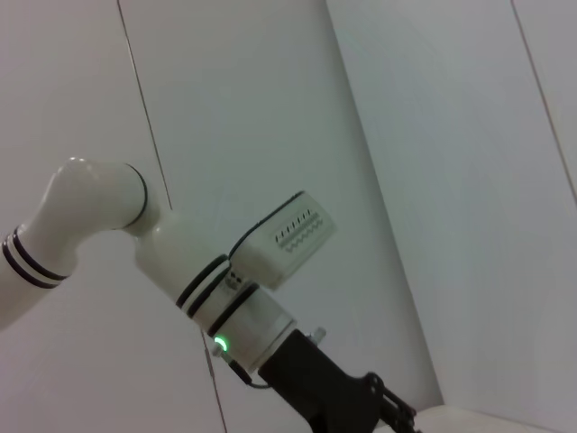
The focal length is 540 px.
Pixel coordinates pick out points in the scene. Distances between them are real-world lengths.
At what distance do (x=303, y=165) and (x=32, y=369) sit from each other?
562mm

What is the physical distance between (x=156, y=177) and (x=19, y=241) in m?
0.48

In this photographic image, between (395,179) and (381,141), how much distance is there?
7.7 centimetres

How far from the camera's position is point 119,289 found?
90.2cm

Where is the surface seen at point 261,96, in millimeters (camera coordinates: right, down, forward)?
(-61, -226, 1013)

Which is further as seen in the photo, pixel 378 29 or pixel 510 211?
pixel 378 29

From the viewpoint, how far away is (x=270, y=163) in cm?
100.4

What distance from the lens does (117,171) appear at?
0.46 metres

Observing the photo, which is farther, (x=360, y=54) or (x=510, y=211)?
(x=360, y=54)

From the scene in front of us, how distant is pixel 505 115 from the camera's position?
2.316 ft

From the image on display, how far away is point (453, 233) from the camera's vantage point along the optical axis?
0.85 metres

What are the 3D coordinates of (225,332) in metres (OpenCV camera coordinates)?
(-0.060, 0.099, 0.473)

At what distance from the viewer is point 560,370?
2.277 feet

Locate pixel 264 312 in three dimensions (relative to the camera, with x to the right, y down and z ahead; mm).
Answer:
(-26, 83, 477)

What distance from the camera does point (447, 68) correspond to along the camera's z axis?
0.80m

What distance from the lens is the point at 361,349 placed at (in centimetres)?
99.3

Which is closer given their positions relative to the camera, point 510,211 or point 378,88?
point 510,211

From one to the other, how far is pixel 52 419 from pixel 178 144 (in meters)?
0.48

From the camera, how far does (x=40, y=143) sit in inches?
35.44

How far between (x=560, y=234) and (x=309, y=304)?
1.505ft

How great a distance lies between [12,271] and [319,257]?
60.7 centimetres
